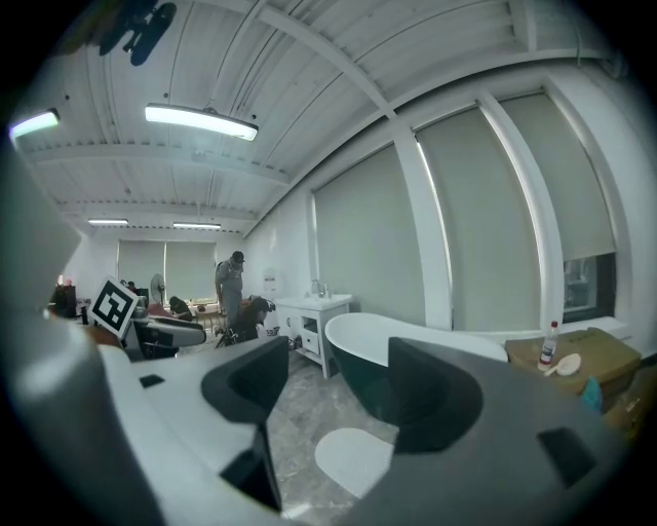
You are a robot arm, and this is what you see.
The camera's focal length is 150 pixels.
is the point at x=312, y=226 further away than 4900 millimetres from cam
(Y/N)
N
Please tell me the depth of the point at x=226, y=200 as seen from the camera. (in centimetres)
301.5 centimetres
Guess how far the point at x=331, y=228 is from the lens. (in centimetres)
224.8 centimetres
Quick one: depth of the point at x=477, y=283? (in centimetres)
101.7 centimetres
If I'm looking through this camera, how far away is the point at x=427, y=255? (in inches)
47.6 inches
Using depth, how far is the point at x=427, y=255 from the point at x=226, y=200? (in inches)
156.3 inches
